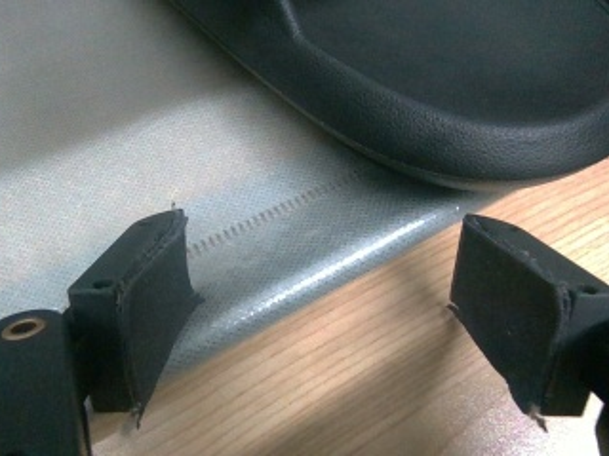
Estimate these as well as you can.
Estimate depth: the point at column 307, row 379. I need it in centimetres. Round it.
10 centimetres
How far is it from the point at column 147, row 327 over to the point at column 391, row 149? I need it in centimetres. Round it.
7 centimetres
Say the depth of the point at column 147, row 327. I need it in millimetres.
70 millimetres
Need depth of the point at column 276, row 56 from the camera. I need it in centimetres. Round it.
11 centimetres
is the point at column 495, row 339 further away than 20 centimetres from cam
No
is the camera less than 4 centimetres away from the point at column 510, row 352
No
